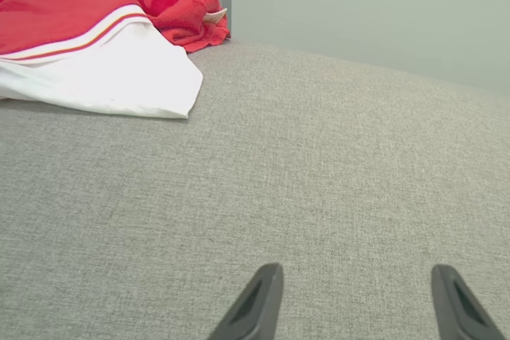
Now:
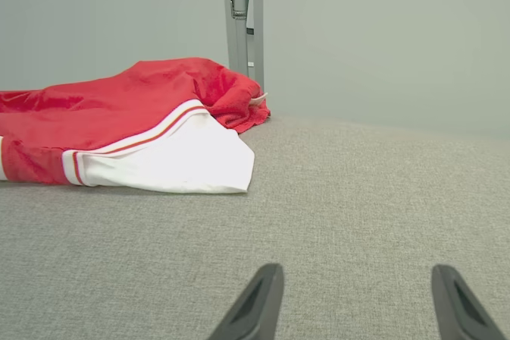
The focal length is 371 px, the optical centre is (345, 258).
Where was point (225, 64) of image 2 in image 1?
out of view
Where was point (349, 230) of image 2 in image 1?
[306, 171]
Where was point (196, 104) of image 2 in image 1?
[136, 10]
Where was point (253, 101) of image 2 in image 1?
[209, 16]
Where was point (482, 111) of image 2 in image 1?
[469, 61]
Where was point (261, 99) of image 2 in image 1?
[219, 16]
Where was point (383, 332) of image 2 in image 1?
[332, 289]
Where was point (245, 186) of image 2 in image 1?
[186, 111]
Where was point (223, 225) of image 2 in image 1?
[154, 155]
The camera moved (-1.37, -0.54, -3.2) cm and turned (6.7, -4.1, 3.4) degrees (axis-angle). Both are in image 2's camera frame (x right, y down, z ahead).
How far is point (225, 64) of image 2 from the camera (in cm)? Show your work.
Same point in image 1: out of view, so can't triangulate
Depth by eye ≈ 70.8 cm
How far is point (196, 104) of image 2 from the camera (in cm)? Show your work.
Same point in image 1: (136, 10)
Lens distortion: too large to triangulate
Depth by eye ≈ 35.1 cm
